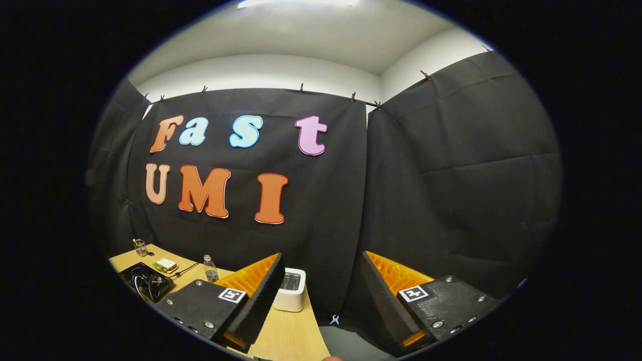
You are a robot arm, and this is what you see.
Q: distance between the toaster at (x=291, y=288) and the bottle at (x=210, y=271)? I need it in metres. Leave out the unit.
0.373
The bottle at (x=210, y=271) — depth? I need it in metres. Leave out the unit.
0.472
What's the distance to the toaster at (x=291, y=288) from the camera position? I need it in metres. Leave out the unit.
0.458
